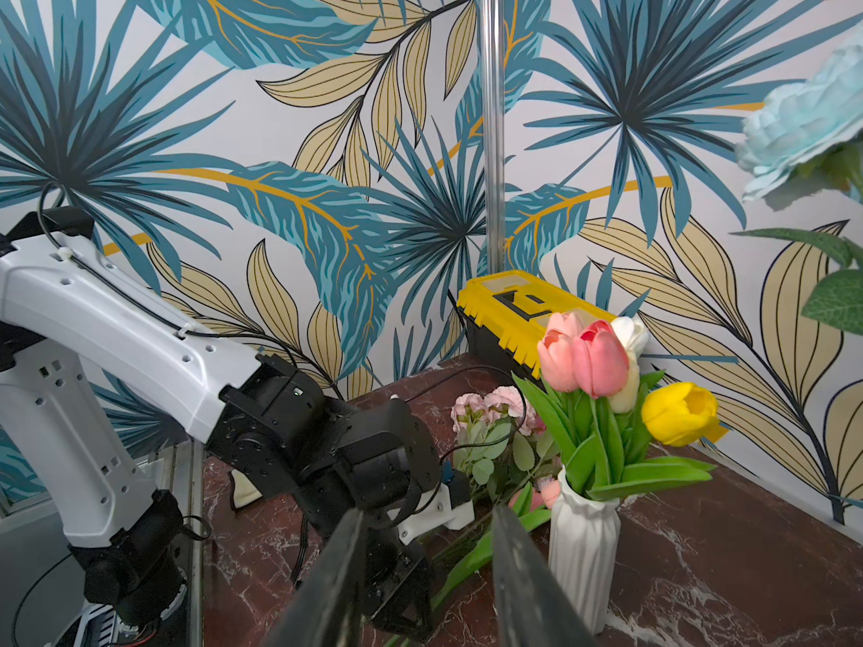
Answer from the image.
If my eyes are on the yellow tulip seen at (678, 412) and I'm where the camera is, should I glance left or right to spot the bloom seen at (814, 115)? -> Right.
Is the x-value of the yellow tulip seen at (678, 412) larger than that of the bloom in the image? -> No.
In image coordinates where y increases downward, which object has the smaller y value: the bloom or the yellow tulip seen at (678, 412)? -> The bloom.
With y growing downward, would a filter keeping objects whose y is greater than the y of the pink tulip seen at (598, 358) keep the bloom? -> No.
